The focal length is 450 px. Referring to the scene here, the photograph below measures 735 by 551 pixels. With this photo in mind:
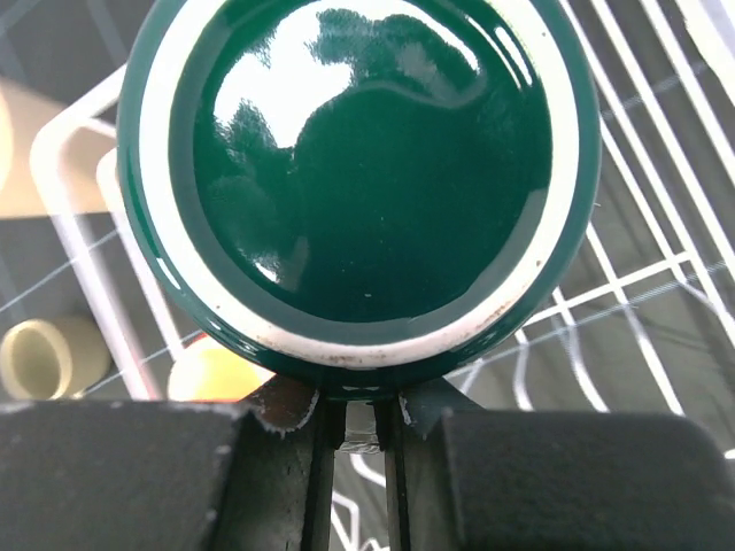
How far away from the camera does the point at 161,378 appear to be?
0.37 metres

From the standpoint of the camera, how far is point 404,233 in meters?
0.09

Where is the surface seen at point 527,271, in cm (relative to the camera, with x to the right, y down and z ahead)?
(2.9, -0.1, 8.3)

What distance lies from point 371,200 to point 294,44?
32 millimetres

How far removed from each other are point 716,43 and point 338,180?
0.940 ft

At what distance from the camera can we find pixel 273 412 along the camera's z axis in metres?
0.07

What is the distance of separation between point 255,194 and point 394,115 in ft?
0.10

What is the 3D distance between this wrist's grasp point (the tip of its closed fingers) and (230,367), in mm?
85

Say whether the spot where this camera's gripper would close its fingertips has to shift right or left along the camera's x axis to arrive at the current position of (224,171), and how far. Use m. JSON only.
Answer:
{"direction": "left", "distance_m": 0.025}

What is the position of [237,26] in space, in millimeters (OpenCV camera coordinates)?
(-24, -44, 80)

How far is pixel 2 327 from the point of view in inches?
16.55

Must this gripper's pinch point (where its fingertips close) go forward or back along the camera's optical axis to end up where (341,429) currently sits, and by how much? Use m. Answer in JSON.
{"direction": "back", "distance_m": 0.047}

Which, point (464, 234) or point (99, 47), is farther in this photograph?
point (99, 47)

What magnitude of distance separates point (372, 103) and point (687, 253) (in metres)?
0.26

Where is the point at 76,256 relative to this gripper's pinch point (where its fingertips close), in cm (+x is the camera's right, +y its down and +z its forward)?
(-15.9, -2.8, 9.6)

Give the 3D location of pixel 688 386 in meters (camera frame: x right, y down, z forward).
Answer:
(0.192, 0.067, 0.267)

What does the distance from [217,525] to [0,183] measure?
11.45 inches

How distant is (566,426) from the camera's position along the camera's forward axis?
0.109 feet

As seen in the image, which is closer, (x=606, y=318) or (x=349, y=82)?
(x=349, y=82)

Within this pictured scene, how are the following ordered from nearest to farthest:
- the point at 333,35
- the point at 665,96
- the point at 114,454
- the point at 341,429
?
the point at 114,454 → the point at 333,35 → the point at 341,429 → the point at 665,96

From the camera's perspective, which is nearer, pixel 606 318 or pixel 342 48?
pixel 342 48

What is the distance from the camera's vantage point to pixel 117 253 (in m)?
0.38

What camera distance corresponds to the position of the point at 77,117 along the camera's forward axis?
9.42 inches

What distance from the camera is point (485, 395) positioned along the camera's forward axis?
0.990ft

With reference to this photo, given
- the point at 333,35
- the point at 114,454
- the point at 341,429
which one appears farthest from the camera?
the point at 341,429

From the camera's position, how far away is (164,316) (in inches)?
14.46

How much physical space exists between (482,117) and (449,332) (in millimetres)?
41
